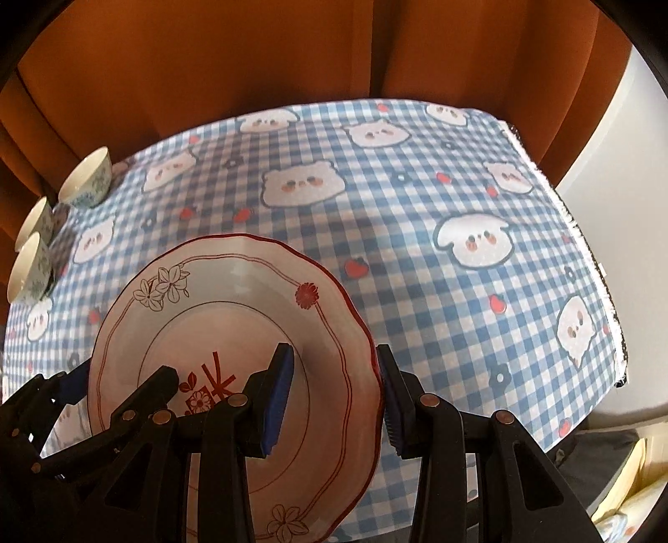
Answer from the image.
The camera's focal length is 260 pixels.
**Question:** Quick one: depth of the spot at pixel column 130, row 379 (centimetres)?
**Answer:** The spot at pixel column 130, row 379 sits about 11.8 cm away.

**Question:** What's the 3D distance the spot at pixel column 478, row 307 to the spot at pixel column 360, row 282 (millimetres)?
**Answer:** It's about 124 mm.

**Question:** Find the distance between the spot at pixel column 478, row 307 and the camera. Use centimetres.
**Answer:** The spot at pixel column 478, row 307 sits about 22.8 cm away.

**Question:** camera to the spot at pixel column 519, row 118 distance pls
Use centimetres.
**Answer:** The camera is 34.7 cm from the spot at pixel column 519, row 118.

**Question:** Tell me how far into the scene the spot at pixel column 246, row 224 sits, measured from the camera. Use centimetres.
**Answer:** Roughly 26.6 cm.

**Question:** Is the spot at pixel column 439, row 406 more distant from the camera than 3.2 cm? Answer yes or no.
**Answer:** Yes

